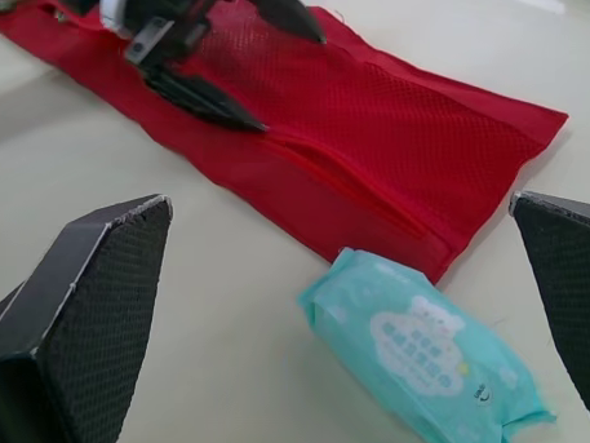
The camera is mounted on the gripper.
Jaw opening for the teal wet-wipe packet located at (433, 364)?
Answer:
0.047 m
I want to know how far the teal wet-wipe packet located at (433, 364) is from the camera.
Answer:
0.181 m
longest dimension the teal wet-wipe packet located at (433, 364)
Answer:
0.090 m
